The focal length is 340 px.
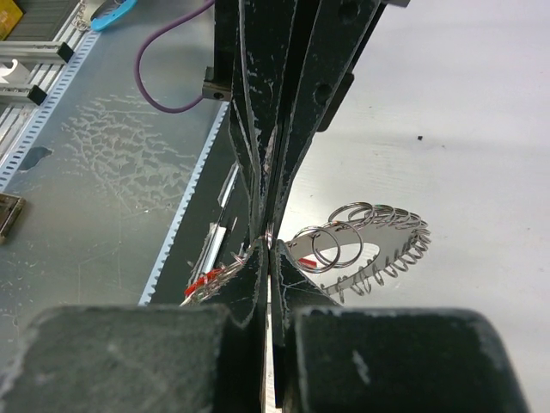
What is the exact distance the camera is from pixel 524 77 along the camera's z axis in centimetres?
41.6

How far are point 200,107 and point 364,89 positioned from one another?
0.815 feet

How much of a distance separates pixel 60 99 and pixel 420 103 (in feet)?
2.028

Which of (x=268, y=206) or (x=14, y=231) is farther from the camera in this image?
(x=14, y=231)

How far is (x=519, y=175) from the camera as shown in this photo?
371 millimetres

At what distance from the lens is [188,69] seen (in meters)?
0.567

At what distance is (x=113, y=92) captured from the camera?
1.924ft

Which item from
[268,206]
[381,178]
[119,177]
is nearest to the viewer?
[268,206]

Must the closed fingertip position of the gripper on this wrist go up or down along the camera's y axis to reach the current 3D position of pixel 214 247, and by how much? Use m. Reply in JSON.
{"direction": "down", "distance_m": 0.033}

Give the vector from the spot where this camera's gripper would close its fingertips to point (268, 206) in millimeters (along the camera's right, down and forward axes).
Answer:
(-1, -18, 10)

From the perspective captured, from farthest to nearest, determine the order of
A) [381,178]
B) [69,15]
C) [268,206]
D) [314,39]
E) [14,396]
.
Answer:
[69,15] → [381,178] → [268,206] → [314,39] → [14,396]

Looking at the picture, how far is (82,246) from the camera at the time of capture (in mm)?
470

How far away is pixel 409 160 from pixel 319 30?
1.049 feet

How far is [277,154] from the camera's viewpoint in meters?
0.153

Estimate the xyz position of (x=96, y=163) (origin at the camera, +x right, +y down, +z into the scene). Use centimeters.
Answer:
(-28.2, -6.9, 52.8)

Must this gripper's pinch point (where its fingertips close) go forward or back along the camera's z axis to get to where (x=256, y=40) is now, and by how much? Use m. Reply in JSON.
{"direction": "back", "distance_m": 0.022}

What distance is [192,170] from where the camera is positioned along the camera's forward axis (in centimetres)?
47.7

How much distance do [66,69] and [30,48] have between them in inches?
3.86

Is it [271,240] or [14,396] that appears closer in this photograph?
[14,396]

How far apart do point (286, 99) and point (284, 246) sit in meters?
0.065

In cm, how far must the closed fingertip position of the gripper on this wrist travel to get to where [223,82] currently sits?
9.6

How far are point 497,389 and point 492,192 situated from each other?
0.408 m

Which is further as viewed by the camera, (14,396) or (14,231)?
(14,231)

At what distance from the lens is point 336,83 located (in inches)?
5.50

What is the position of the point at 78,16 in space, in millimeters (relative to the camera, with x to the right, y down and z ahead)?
(-420, -407, 709)

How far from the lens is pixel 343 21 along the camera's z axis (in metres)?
0.124

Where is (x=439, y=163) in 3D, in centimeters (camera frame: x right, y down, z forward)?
(19.7, -5.3, 39.9)
